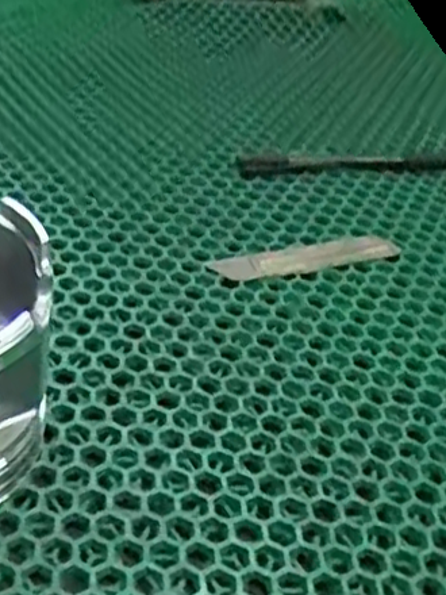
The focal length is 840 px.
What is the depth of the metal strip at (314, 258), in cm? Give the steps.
Edge pixels: (218, 274), (395, 244)
True span: about 9.1 cm
Span in the image = sqrt((395 - 218)^2 + (274 - 244)^2) = 180 px
Depth = focal length * true span / span in the image = 840 * 9.1 / 180 = 42.5 cm
